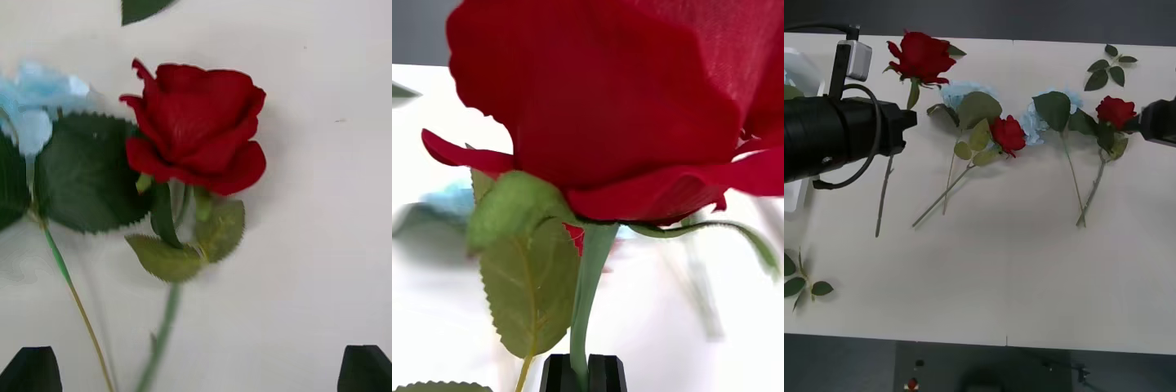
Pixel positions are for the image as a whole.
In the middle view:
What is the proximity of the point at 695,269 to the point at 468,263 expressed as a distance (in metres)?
0.33

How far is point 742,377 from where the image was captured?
1.398ft

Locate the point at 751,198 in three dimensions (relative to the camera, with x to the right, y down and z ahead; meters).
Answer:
(0.333, 0.004, 0.654)

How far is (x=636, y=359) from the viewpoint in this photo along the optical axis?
1.214ft

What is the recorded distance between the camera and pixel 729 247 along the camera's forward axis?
0.55 metres

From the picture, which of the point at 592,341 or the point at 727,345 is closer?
the point at 592,341

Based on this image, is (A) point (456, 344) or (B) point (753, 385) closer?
(A) point (456, 344)

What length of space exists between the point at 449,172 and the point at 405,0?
29.0cm

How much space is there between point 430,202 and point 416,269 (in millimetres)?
78

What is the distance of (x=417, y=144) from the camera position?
0.38 metres

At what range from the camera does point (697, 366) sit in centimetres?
40.3

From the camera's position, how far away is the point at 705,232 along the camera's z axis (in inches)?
21.17

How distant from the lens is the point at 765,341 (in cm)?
47.7

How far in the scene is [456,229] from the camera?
1.150 ft

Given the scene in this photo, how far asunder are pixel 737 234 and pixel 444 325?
19.32 inches

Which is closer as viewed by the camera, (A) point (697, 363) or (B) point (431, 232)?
(B) point (431, 232)

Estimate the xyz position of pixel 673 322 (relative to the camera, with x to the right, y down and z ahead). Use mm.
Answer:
(113, 167, 419)
